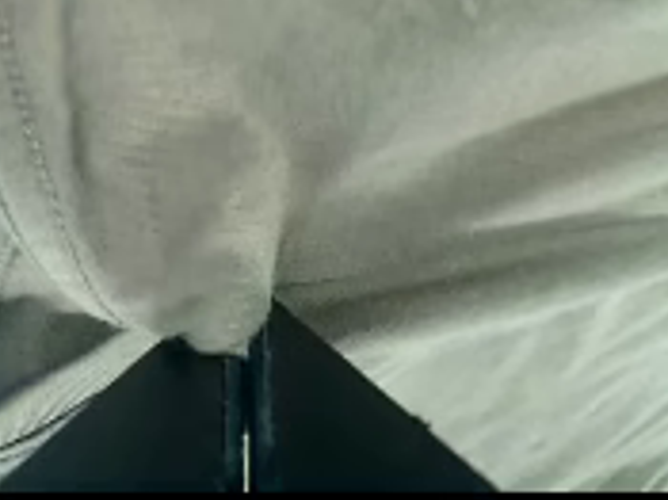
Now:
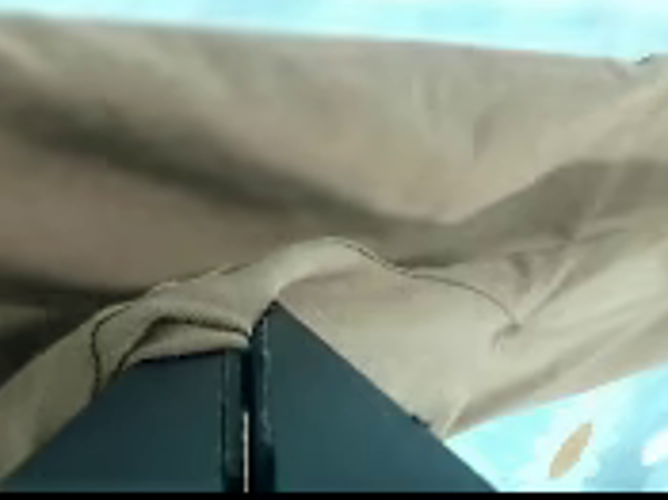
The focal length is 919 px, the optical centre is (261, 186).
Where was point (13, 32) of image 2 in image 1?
out of view
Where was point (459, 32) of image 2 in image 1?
out of view
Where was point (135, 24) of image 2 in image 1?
out of view
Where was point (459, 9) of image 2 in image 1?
out of view
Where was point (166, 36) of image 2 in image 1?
out of view
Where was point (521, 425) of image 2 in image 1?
out of view
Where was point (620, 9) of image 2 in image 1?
out of view
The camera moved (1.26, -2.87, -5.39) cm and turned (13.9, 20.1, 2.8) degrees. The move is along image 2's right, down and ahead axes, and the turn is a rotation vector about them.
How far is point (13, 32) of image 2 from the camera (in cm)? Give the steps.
In image 1: out of view, so can't triangulate
Depth ≈ 19.1 cm
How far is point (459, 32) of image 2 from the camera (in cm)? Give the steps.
In image 1: out of view, so can't triangulate
Depth ≈ 28.2 cm
